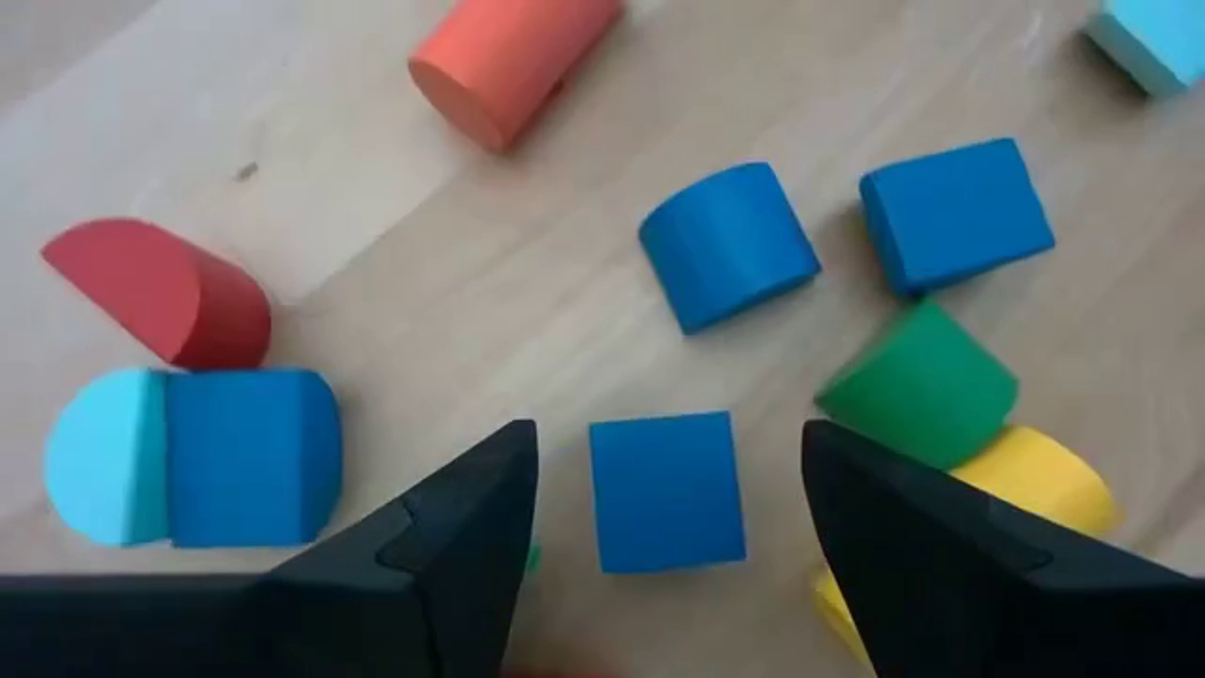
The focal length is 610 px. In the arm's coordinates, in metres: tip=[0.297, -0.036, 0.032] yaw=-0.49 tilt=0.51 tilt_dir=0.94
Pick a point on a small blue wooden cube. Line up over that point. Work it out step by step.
Small blue wooden cube: pixel (663, 490)
Where the gripper would land: (650, 450)
Error right in the image ≈ 0.002 m
Error up in the image ≈ -0.009 m
Image right, in the arm's axes = (cos(yaw), sin(yaw)) = (cos(-0.49), sin(-0.49)) = (0.882, -0.471)
Image up, in the arm's axes = (-sin(yaw), cos(yaw)) = (0.471, 0.882)
Move = error right × image right + error up × image up = 0.002 × (0.882, -0.471) + (-0.009) × (0.471, 0.882) = (-0.002, -0.009) m
New position = tip + move = (0.297, -0.036) + (-0.002, -0.009) = (0.295, -0.045) m
Length of the move = √((-0.002)² + (-0.009)²) = 0.009 m
Already lined up (within 0.02 m)? 0.009 < 0.02, so yes
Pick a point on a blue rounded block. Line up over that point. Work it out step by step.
Blue rounded block: pixel (731, 242)
Where the gripper would land: (650, 450)
Error right in the image ≈ 0.020 m
Error up in the image ≈ 0.047 m
Image right, in the arm's axes = (cos(yaw), sin(yaw)) = (cos(-0.49), sin(-0.49)) = (0.882, -0.471)
Image up, in the arm's axes = (-sin(yaw), cos(yaw)) = (0.471, 0.882)
Move = error right × image right + error up × image up = 0.020 × (0.882, -0.471) + 0.047 × (0.471, 0.882) = (0.040, 0.032) m
New position = tip + move = (0.297, -0.036) + (0.040, 0.032) = (0.337, -0.004) m
Length of the move = √(0.040² + 0.032²) = 0.051 m
Already lined up (within 0.02 m)? 0.051 ≥ 0.02, so no
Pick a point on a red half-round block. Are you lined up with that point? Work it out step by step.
Red half-round block: pixel (160, 292)
Where the gripper would land: (650, 450)
Error right in the image ≈ -0.103 m
Error up in the image ≈ 0.031 m
Image right, in the arm's axes = (cos(yaw), sin(yaw)) = (cos(-0.49), sin(-0.49)) = (0.882, -0.471)
Image up, in the arm's axes = (-sin(yaw), cos(yaw)) = (0.471, 0.882)
Move = error right × image right + error up × image up = -0.103 × (0.882, -0.471) + 0.031 × (0.471, 0.882) = (-0.076, 0.076) m
New position = tip + move = (0.297, -0.036) + (-0.076, 0.076) = (0.221, 0.040) m
Length of the move = √((-0.076)² + 0.076²) = 0.107 m
Lined up (within 0.02 m)? 0.107 ≥ 0.02, so no
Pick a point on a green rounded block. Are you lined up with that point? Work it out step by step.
Green rounded block: pixel (923, 381)
Where the gripper would land: (650, 450)
Error right in the image ≈ 0.064 m
Error up in the image ≈ 0.015 m
Image right, in the arm's axes = (cos(yaw), sin(yaw)) = (cos(-0.49), sin(-0.49)) = (0.882, -0.471)
Image up, in the arm's axes = (-sin(yaw), cos(yaw)) = (0.471, 0.882)
Move = error right × image right + error up × image up = 0.064 × (0.882, -0.471) + 0.015 × (0.471, 0.882) = (0.064, -0.017) m
New position = tip + move = (0.297, -0.036) + (0.064, -0.017) = (0.361, -0.053) m
Length of the move = √(0.064² + (-0.017)²) = 0.066 m
Lined up (within 0.02 m)? 0.066 ≥ 0.02, so no
